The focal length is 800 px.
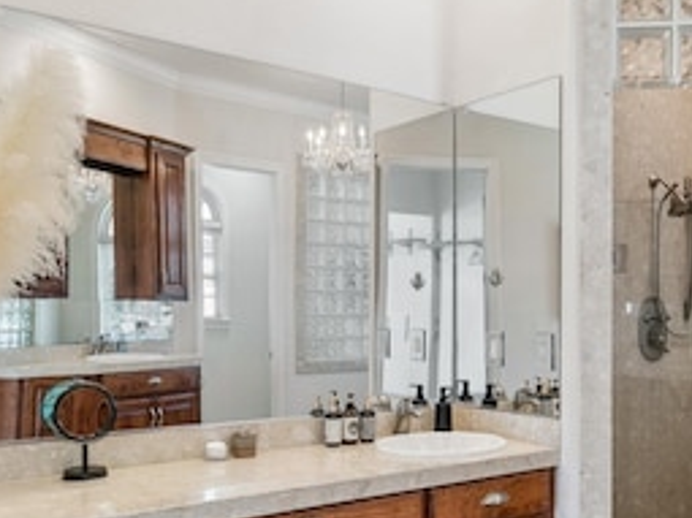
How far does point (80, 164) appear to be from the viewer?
8.13 feet

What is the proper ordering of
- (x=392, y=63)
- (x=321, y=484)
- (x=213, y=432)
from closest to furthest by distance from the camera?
(x=321, y=484) → (x=213, y=432) → (x=392, y=63)

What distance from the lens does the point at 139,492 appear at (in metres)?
2.15

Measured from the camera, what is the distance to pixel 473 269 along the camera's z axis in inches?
124

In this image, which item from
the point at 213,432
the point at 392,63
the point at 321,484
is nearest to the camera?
the point at 321,484

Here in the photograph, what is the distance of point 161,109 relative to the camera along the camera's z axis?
268cm

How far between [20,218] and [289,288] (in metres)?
1.03

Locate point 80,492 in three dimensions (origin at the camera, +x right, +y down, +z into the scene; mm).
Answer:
(-704, 631, 2167)

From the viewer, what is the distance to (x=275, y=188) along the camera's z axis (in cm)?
288

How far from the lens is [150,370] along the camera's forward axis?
8.48 ft

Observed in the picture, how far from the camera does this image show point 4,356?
2.35 m

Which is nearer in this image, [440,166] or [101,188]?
[101,188]

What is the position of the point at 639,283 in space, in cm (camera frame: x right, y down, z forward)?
(119, 10, 313)

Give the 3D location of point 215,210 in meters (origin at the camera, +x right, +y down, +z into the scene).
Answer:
(-0.42, -0.15, 2.74)

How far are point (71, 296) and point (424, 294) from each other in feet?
4.39

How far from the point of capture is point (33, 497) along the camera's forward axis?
2112 mm

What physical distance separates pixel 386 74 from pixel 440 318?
3.23 ft

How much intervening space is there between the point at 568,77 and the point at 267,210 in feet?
3.84

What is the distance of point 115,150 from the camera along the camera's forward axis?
257 centimetres

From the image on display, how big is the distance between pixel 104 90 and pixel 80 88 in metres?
0.28

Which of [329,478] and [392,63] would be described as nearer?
[329,478]

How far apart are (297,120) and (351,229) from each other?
445 millimetres
